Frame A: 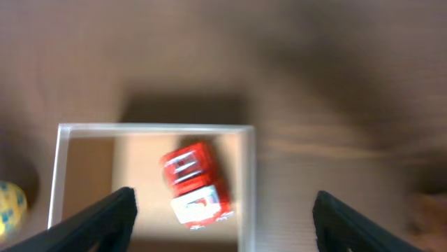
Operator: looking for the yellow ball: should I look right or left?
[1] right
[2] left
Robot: [2]
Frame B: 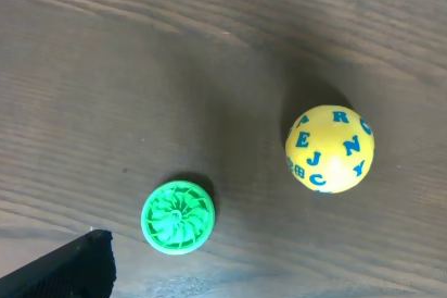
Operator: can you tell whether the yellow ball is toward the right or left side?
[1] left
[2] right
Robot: [2]
